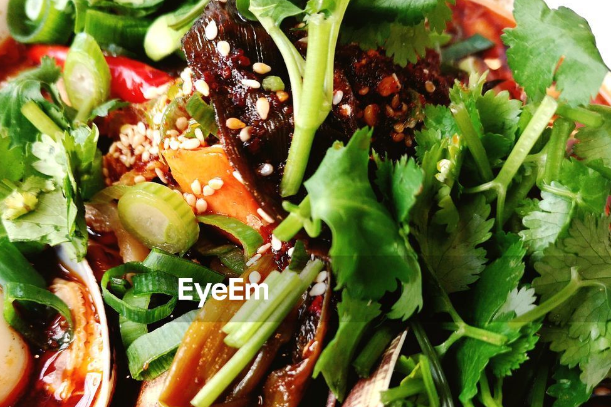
The distance between the lens and the red chili pepper seen at (121, 73) is 0.19 meters.
The 3D distance between the red chili pepper seen at (121, 73) and the open clam seen at (82, 357) comes to 0.07 meters.
